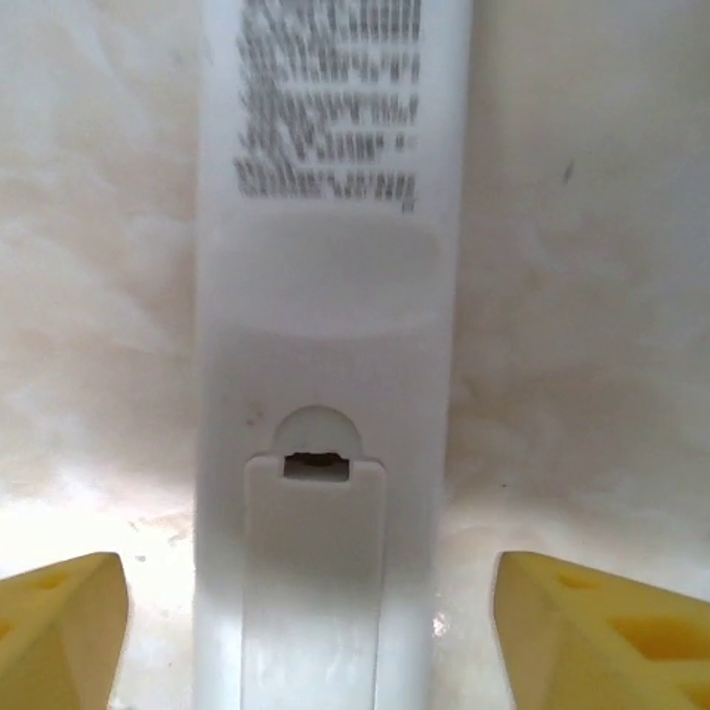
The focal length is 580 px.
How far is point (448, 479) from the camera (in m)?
0.13
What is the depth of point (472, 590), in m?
0.13
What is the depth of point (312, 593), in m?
0.11
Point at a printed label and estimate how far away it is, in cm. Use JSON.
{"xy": [329, 96], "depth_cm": 9.9}
